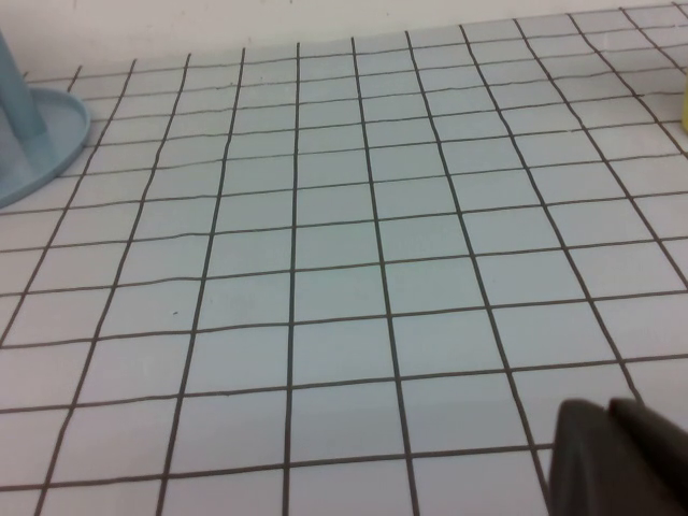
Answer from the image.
<question>How far from the surface at (468,373) is the surface at (302,231)?
1: 13 cm
2: 4 cm
3: 7 cm
4: 23 cm</question>
<answer>1</answer>
<question>depth from camera for the surface at (633,367)
1: 13 cm
2: 27 cm</question>
<answer>2</answer>
<question>Quick check: how far is the surface at (288,40) from the surface at (226,70)?
1: 6 cm
2: 11 cm</question>
<answer>1</answer>
<question>If you measured from the camera, how much farther would the surface at (226,70) be than the surface at (664,286)?
1: 9 cm
2: 20 cm</question>
<answer>2</answer>
<question>From the camera, how far is the surface at (288,40)?
1: 92 cm
2: 54 cm</question>
<answer>2</answer>
<question>dist the surface at (633,367) to the surface at (506,55)?
1: 12 cm
2: 31 cm
3: 20 cm</question>
<answer>2</answer>
<question>Give me the range from the camera to the surface at (302,231).
1: 115 cm
2: 64 cm
3: 36 cm</question>
<answer>3</answer>
<question>Quick one: the surface at (468,373) nearer the lens than the surface at (506,55)?
1: Yes
2: No</question>
<answer>1</answer>
